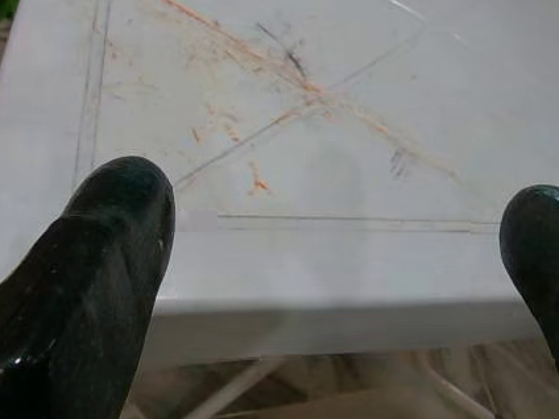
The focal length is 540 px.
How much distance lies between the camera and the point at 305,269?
0.170m

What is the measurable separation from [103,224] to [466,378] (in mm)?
1025

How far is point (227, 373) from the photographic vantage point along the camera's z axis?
88.2 centimetres

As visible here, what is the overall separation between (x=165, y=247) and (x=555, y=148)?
0.215 m

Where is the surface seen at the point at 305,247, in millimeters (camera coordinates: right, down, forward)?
(8, 12, 175)

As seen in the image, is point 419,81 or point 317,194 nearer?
point 317,194

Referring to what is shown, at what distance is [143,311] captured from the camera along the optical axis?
0.091 meters

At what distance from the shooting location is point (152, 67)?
0.206 meters

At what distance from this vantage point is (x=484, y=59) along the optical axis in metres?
0.283

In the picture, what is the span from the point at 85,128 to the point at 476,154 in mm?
156

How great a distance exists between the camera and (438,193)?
0.672ft

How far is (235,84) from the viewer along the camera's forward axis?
0.213m

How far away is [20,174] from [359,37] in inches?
6.65

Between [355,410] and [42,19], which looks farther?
[355,410]

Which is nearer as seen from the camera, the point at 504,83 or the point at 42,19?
the point at 42,19

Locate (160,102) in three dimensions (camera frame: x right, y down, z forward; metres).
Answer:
(-0.043, -0.039, 0.196)

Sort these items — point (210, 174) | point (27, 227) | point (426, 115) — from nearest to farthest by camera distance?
point (27, 227) < point (210, 174) < point (426, 115)

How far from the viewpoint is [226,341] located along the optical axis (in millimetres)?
174

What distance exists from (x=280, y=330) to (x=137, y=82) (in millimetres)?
103

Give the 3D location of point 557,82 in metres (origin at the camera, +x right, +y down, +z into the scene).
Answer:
(0.156, -0.072, 0.292)

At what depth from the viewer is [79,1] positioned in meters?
0.219

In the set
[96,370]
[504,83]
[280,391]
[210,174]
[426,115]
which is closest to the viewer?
[96,370]

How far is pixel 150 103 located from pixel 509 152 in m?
0.155
